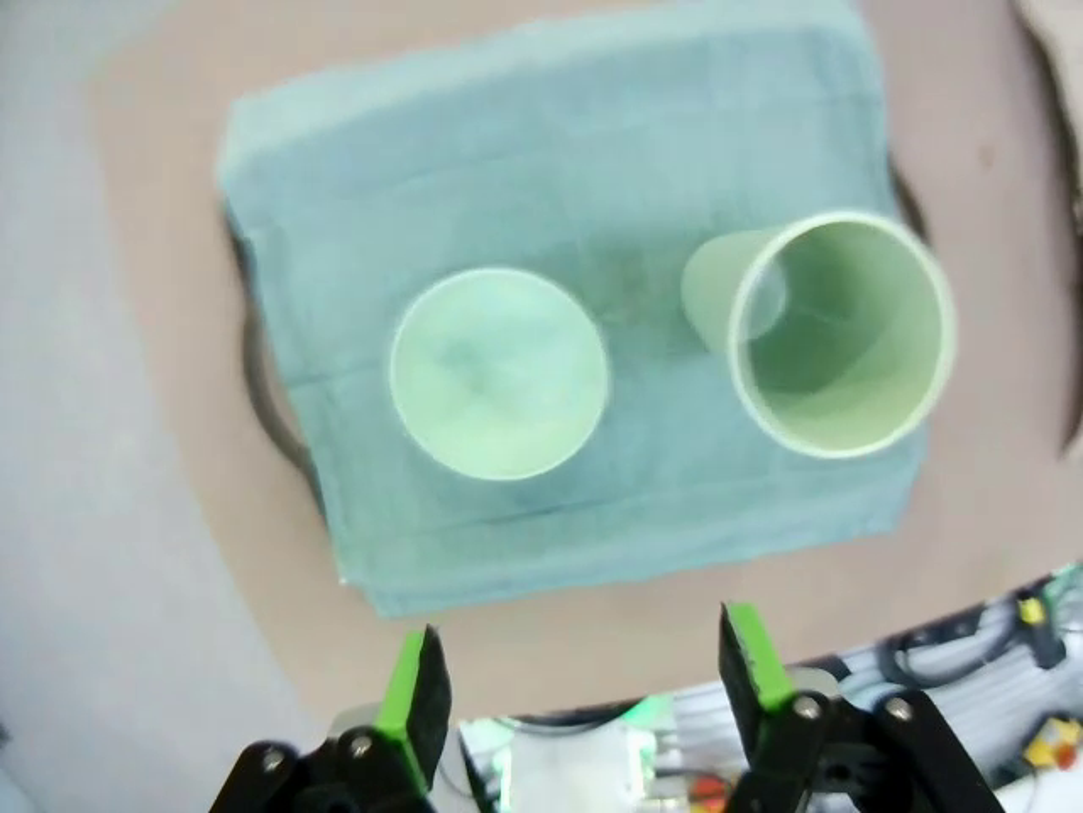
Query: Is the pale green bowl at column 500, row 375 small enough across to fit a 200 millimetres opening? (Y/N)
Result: Y
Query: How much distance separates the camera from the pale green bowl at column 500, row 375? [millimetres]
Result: 345 millimetres
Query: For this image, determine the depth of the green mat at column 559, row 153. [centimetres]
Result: 32.2 centimetres
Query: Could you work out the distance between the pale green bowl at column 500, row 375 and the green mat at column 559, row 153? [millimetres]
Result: 130 millimetres
